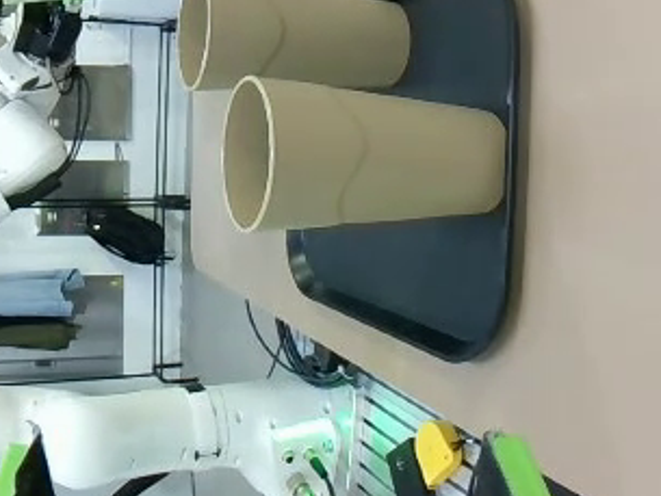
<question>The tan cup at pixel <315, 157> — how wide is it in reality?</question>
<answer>7.1 cm</answer>
